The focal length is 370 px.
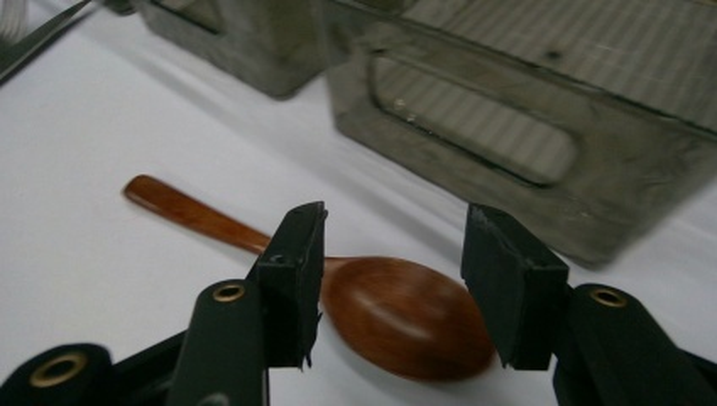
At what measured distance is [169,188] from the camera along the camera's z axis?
18.6 cm

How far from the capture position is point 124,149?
206 millimetres

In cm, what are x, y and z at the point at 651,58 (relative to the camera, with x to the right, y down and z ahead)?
(17.6, -8.7, 21.8)

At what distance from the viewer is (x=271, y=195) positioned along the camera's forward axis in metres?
0.180

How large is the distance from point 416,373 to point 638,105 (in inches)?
3.66

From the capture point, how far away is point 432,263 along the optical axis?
15.4cm

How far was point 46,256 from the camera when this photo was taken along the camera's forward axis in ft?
0.562

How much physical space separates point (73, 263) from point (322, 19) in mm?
156

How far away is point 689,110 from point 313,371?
0.228 m

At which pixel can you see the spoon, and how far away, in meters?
(372, 308), 0.111 meters

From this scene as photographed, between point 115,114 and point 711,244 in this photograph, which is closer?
point 711,244

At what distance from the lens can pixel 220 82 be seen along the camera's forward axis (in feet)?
0.766

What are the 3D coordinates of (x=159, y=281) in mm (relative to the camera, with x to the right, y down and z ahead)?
(-86, 34, 159)

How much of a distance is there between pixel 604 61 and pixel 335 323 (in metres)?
0.223

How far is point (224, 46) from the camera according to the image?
0.213 metres

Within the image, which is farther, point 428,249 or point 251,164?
point 251,164

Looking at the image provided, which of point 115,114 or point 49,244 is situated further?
point 115,114

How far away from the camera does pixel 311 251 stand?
0.077 m
